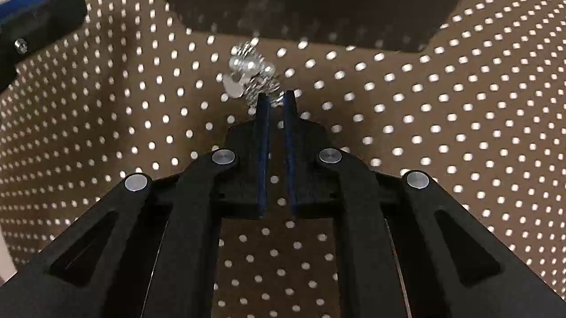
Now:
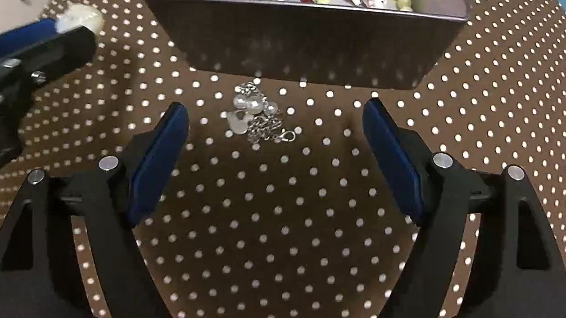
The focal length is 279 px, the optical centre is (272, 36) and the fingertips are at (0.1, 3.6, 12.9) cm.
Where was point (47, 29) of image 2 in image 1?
out of view
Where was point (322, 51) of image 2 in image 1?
[322, 9]
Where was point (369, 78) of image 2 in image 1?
[373, 39]
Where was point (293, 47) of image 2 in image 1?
[291, 4]
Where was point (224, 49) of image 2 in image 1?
[219, 8]
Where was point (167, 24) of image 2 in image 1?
out of view
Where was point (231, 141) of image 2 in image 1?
[227, 106]
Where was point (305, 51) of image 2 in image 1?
[304, 8]
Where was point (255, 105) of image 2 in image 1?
[251, 66]
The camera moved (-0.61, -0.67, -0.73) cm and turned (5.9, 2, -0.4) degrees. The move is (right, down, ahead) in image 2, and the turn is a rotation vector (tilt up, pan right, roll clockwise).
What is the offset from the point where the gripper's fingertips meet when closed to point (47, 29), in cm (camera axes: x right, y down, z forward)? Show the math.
Same point in image 1: out of view, so can't triangulate
Depth ≈ 12.1 cm
Right of the camera ≈ -12.9 cm
Down from the camera ≈ -0.4 cm
From the fingertips = (right, down, depth) − fingertips = (-12.9, -0.4, 12.1) − (0.1, 3.6, 12.9) = (-13.0, -4.0, -0.8) cm
Is that point where the fingertips would close? no
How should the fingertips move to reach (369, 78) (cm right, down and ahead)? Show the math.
Same point in image 1: (373, 39)
Lens distortion: too large to triangulate
Depth ≈ 14.3 cm
Right of the camera ≈ 5.3 cm
Down from the camera ≈ 2.3 cm
From the fingertips = (right, down, depth) − fingertips = (5.3, 2.3, 14.3) − (0.1, 3.6, 12.9) = (5.2, -1.3, 1.4) cm
Is that point where the fingertips would close? no
